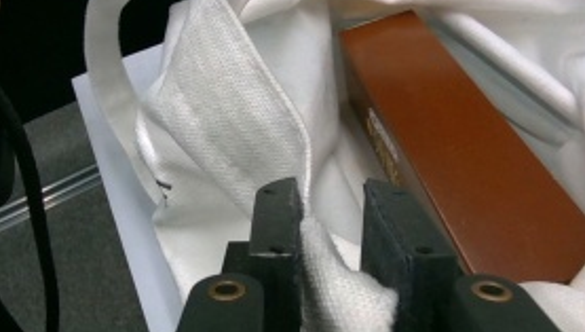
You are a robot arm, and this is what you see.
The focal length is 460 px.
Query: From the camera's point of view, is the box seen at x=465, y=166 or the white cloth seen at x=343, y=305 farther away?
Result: The box.
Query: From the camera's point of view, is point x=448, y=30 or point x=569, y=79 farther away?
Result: Point x=448, y=30.
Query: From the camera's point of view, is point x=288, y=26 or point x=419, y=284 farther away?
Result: Point x=288, y=26.
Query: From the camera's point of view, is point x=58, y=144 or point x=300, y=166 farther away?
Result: Point x=58, y=144.
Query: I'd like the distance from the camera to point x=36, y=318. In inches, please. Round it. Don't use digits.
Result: Forty-one inches.
